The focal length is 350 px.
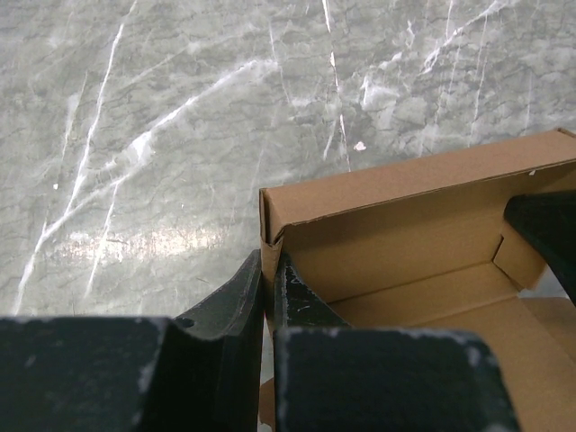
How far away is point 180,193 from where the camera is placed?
0.186 meters

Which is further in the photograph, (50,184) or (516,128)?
(516,128)

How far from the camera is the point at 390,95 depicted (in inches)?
8.32

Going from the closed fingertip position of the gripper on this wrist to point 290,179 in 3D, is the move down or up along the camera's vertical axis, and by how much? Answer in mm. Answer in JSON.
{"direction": "up", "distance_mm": 39}

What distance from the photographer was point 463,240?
181mm

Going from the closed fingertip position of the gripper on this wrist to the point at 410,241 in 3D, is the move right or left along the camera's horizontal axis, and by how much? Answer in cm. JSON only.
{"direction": "right", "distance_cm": 6.7}

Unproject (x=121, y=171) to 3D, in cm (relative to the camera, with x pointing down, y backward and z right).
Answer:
(-2.5, -18.5, -8.7)

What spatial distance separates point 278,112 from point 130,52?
9.0 centimetres

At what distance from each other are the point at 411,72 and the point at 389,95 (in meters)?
0.023

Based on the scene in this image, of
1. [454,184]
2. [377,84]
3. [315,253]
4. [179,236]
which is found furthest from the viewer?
[377,84]

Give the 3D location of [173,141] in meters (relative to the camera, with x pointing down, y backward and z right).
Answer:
(-0.042, -0.191, -0.062)

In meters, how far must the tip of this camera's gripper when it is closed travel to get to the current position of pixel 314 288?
0.037

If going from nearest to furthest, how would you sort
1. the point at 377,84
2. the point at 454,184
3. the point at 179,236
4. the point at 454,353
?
the point at 454,353 → the point at 454,184 → the point at 179,236 → the point at 377,84

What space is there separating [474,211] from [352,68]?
0.109 meters

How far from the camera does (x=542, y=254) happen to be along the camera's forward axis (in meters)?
0.160

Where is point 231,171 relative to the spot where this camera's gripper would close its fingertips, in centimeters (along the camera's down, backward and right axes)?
(-4.3, -4.2, -2.4)

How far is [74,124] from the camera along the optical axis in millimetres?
186

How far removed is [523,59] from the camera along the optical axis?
228 millimetres

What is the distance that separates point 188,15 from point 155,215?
0.120 m

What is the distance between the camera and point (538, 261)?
171mm

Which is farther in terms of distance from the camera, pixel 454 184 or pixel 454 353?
pixel 454 184

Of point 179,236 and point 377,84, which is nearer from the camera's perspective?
point 179,236

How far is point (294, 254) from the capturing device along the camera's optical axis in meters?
0.160

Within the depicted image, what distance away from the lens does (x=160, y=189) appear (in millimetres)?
185

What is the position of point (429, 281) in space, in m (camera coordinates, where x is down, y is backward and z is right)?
(0.034, -0.190, 0.077)

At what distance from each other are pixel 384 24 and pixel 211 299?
0.208 m

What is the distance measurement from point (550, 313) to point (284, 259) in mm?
156
